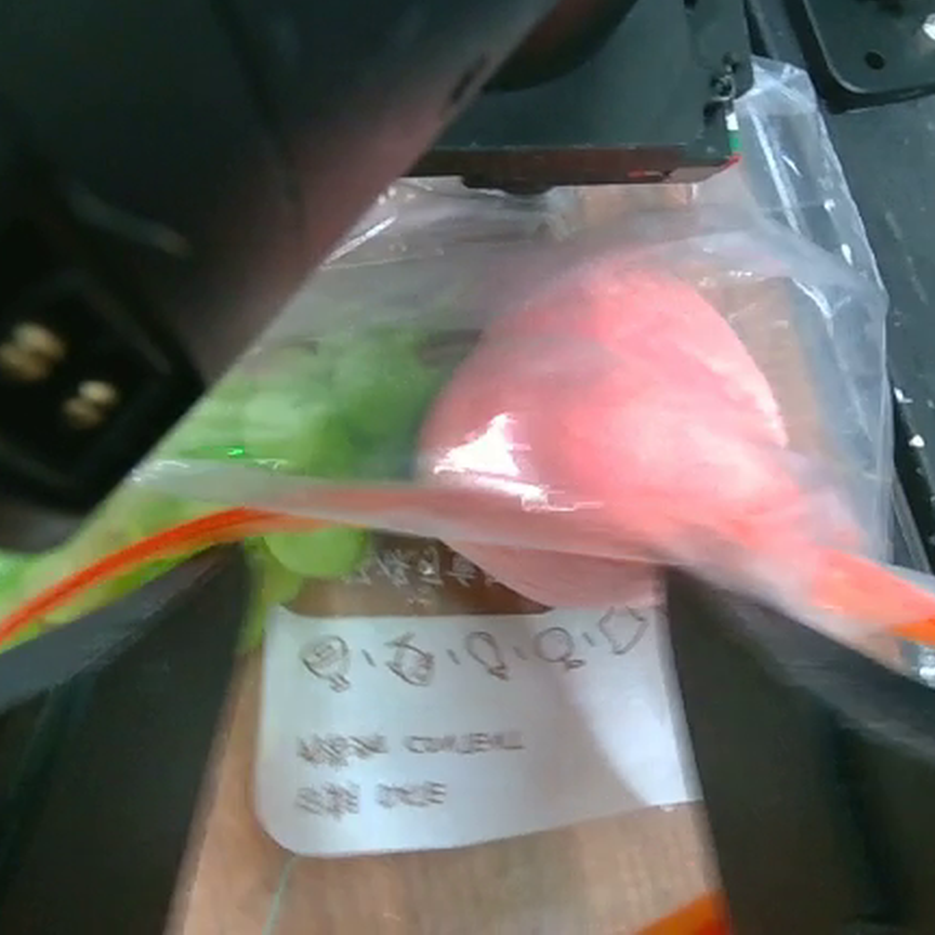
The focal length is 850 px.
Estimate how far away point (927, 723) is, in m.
0.073
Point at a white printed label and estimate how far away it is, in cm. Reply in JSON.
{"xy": [412, 734], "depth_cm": 19.4}
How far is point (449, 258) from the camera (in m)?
0.212
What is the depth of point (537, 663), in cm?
20.2
